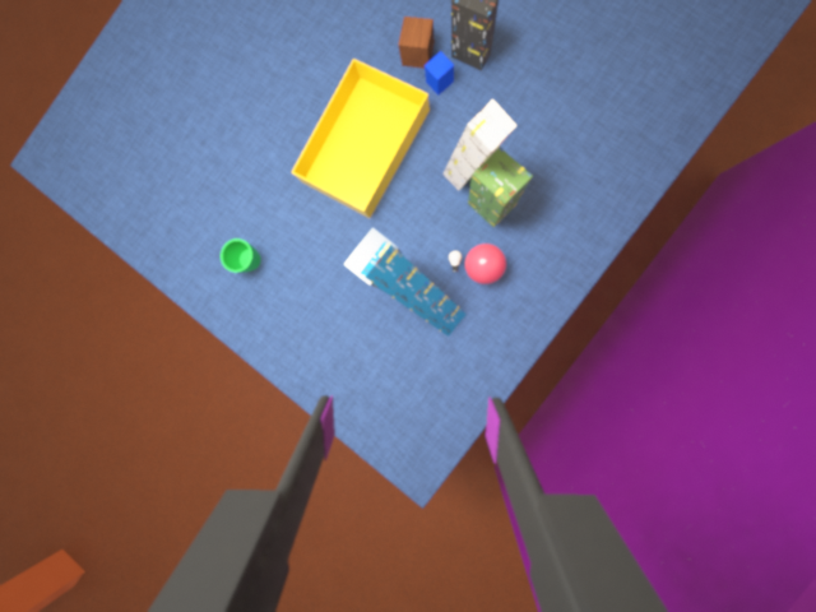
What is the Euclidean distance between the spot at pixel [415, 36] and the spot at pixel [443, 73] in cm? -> 8.1
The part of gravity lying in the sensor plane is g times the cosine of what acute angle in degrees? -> 83
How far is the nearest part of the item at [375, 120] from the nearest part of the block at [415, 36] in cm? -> 5.2
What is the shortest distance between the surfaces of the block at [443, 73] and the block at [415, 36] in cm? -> 1.6
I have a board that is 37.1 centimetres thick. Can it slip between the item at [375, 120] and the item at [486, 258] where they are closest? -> No
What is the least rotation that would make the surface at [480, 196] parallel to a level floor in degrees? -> 90
